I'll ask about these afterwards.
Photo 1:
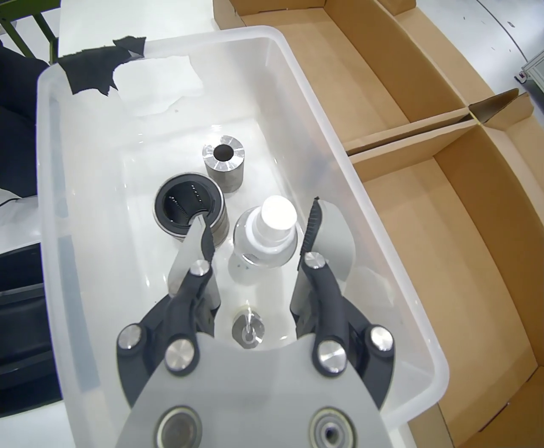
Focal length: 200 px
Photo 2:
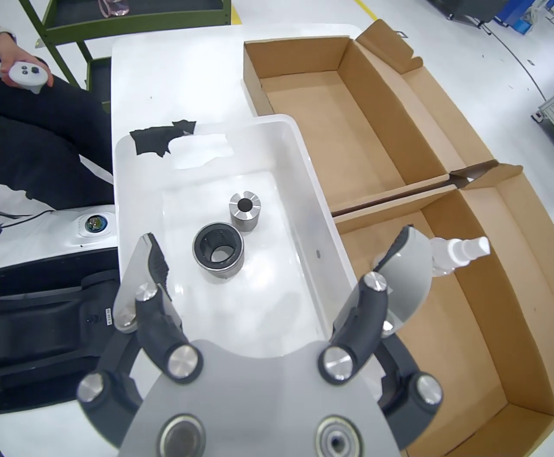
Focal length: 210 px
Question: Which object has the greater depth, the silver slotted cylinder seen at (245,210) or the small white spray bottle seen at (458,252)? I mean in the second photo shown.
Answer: the silver slotted cylinder

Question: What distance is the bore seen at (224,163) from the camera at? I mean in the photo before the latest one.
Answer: 7.1 inches

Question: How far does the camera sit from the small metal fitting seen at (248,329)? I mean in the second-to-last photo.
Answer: 7.3 inches

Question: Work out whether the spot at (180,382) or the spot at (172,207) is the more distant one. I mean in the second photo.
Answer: the spot at (172,207)

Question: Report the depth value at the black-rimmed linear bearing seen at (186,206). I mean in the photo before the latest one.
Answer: 7.3 inches

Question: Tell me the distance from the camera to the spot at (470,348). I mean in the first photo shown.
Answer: 7.8 inches

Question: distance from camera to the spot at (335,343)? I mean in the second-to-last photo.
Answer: 2.3 inches

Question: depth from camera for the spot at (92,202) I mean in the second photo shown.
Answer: 21.1 inches

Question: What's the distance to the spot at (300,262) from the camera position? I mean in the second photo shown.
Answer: 11.0 inches

